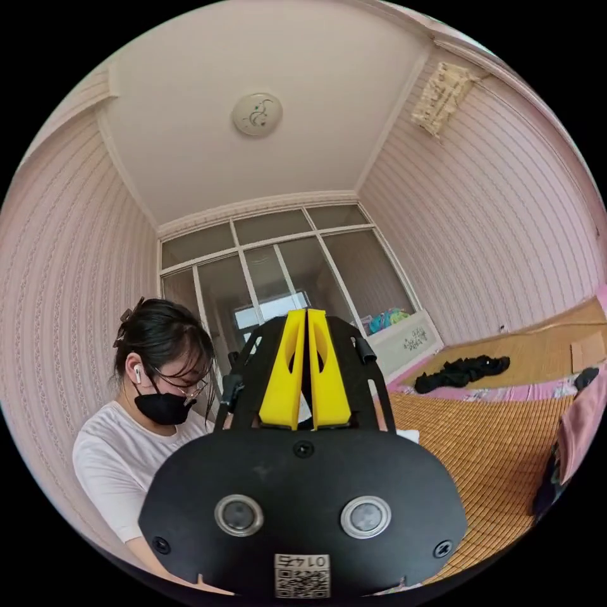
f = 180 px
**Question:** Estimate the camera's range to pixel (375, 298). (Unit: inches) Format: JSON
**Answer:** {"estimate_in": 88.2}

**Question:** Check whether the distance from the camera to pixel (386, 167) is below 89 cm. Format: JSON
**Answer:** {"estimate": false}

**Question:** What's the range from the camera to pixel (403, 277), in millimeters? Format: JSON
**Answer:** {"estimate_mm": 2238}

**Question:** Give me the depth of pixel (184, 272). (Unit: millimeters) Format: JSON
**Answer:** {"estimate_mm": 1837}

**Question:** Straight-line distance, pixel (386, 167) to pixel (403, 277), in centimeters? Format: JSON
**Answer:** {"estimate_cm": 157.0}

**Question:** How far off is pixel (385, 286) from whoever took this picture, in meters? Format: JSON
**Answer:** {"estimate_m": 2.288}

